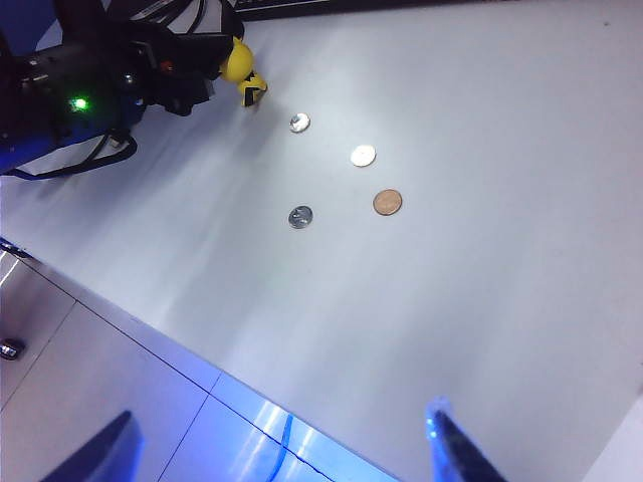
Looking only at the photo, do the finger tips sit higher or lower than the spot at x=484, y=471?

Higher.

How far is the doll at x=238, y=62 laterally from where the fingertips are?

7.0 centimetres left.

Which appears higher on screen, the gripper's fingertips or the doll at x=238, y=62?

The doll at x=238, y=62.

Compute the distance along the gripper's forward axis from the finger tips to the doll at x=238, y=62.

33.0 centimetres.

